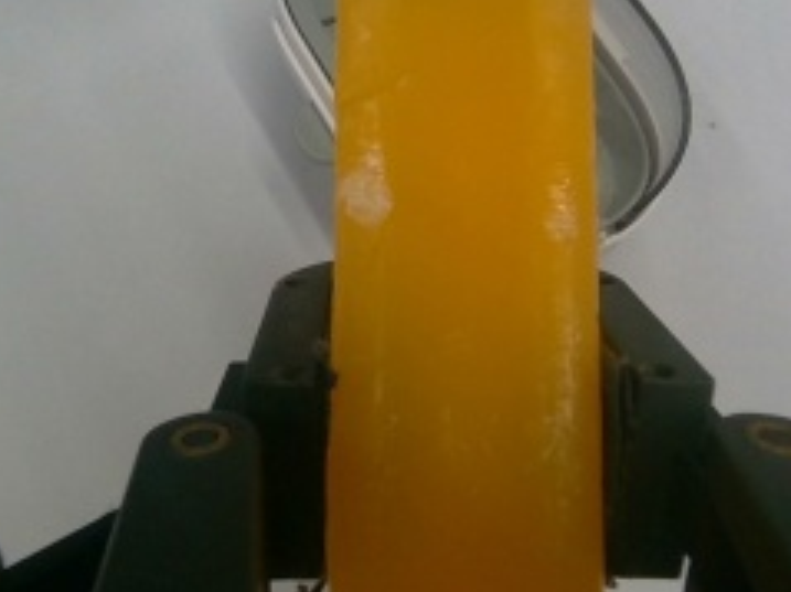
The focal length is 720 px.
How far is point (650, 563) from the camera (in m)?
0.08
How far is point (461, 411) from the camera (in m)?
0.08
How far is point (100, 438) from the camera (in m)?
0.22
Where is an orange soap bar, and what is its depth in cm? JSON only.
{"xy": [465, 491], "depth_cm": 7.7}
